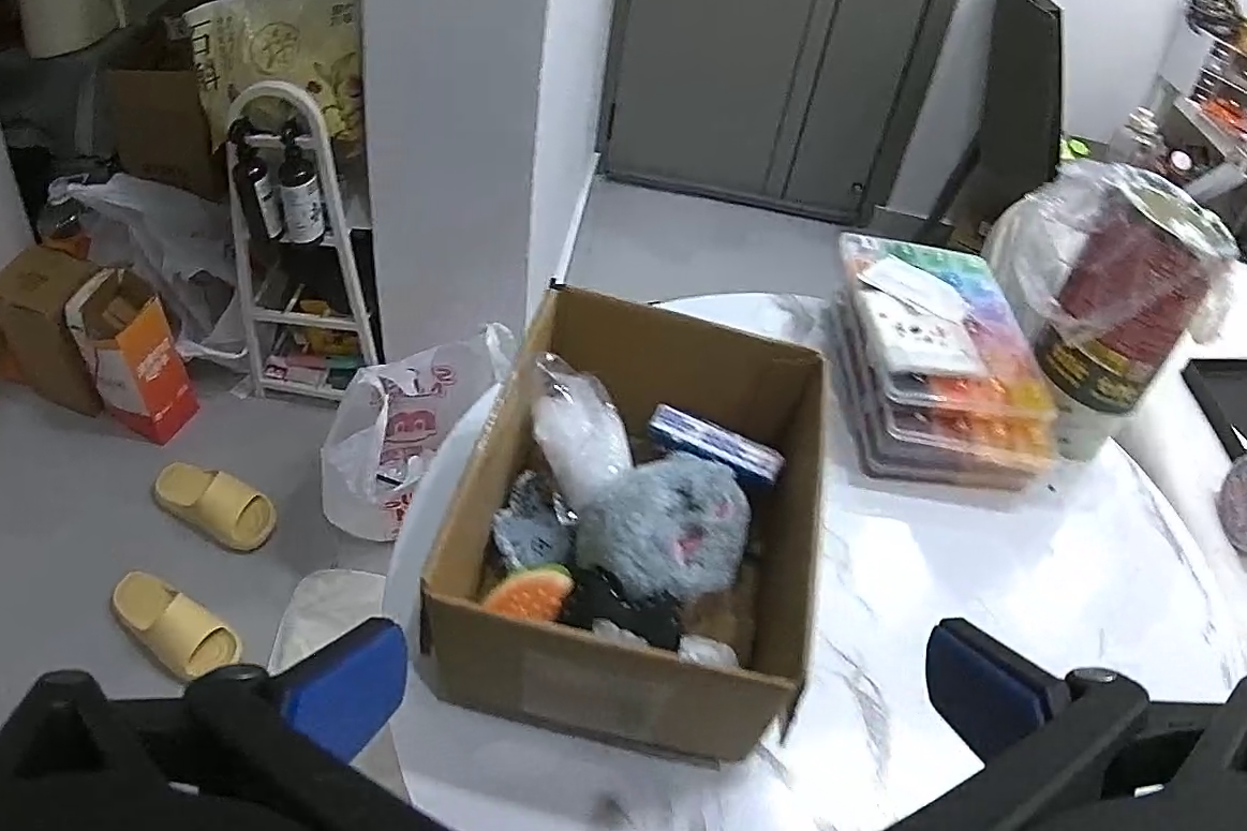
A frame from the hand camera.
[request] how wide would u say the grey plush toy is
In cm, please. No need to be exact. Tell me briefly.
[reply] The grey plush toy: about 8 centimeters.
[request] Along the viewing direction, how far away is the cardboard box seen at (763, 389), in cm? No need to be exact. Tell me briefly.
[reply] 45 centimeters, roughly.
